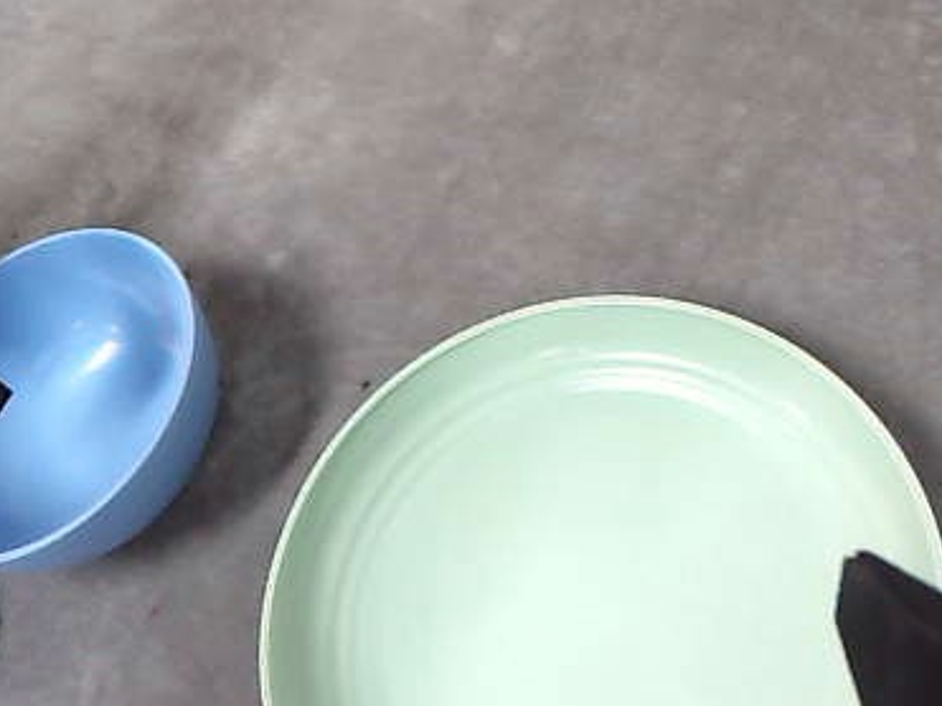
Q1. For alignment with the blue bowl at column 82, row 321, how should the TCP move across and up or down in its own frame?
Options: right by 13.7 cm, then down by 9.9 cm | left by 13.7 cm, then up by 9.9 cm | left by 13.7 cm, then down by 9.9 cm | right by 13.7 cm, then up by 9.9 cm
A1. left by 13.7 cm, then down by 9.9 cm

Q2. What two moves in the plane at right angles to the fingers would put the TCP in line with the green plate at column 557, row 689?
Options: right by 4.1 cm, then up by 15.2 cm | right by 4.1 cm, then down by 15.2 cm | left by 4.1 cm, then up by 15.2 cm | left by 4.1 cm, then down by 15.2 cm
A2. right by 4.1 cm, then down by 15.2 cm

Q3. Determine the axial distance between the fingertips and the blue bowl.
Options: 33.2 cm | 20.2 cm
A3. 33.2 cm

